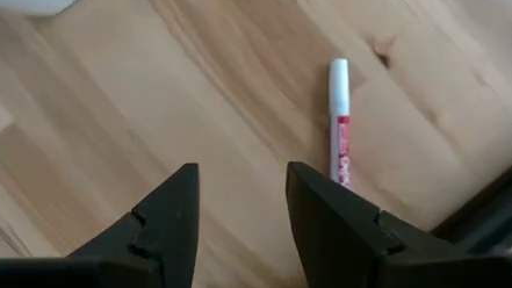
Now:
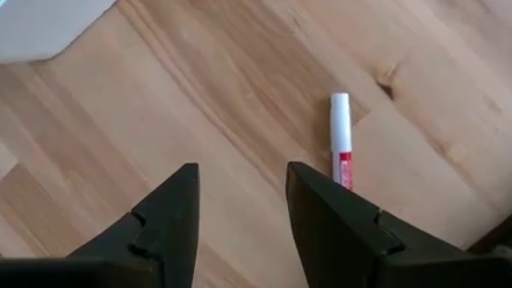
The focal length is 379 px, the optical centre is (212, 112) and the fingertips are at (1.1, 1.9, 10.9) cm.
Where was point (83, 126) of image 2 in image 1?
[84, 86]
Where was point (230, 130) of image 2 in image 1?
[231, 93]
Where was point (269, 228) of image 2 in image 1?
[267, 195]
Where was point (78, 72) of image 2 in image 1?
[82, 31]
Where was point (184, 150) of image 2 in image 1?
[185, 114]
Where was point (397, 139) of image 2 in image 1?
[391, 106]
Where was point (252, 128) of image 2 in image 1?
[253, 91]
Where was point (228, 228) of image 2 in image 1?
[226, 193]
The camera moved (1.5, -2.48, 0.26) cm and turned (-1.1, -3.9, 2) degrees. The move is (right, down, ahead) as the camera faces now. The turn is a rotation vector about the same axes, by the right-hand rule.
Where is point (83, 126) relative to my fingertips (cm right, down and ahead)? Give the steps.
In image 1: (84, 86)
Lens distortion: small
Without the rotation = (84, 86) rotated by (1.1, 3.9, -2) degrees = (111, 83)
Disparity in y = 83 - 126 = -43 px
Pixels from centre = 83 - 112 = -29 px
Depth = (focal length * move down - pixels from centre * move ahead) / disparity = (379 * (-2.48) - (-29) * 0.26) / (-43) = (-939.92 - (-7.54)) / (-43) = -932.38 / (-43) = 21.7 cm
Right of the camera = (x - centre x) * depth / focal length = (83 - 212) * 21.7 / 379 = -7.4 cm
Down from the camera = (y - centre y) * depth / focal length = (126 - 112) * 21.7 / 379 = 0.8 cm
From the fingertips = (right, down, depth) - fingertips = (-7.4, 0.8, 21.7) - (1.1, 1.9, 10.9) = (-8.5, -1.1, 10.8) cm
Is that point where the fingertips would close? no
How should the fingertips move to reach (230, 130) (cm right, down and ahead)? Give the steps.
In image 1: (231, 93)
Lens distortion: small
Without the rotation = (231, 93) rotated by (1.1, 3.9, -2) degrees = (256, 84)
Disparity in y = 84 - 130 = -46 px
Pixels from centre = 84 - 112 = -28 px
Depth = (focal length * move down - pixels from centre * move ahead) / disparity = (379 * (-2.48) - (-28) * 0.26) / (-46) = (-939.92 - (-7.28)) / (-46) = -932.64 / (-46) = 20.3 cm
Right of the camera = (x - centre x) * depth / focal length = (230 - 212) * 20.3 / 379 = 1.0 cm
Down from the camera = (y - centre y) * depth / focal length = (130 - 112) * 20.3 / 379 = 1.0 cm
From the fingertips = (right, down, depth) - fingertips = (1.0, 1.0, 20.3) - (1.1, 1.9, 10.9) = (-0.1, -0.9, 9.4) cm
Is that point where the fingertips would close? no
